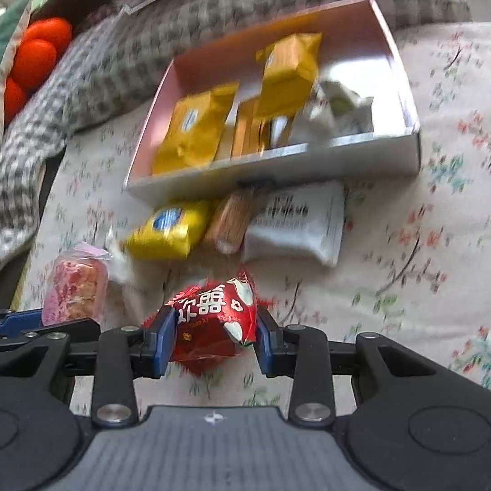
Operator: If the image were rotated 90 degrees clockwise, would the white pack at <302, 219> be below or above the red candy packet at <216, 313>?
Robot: below
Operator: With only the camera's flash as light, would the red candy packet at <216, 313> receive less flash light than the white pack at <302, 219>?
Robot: no
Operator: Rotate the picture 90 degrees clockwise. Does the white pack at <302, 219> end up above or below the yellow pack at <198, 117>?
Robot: below
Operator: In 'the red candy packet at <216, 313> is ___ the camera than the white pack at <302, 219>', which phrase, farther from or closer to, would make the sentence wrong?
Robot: farther from
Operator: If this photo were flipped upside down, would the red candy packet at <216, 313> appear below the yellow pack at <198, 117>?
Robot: no
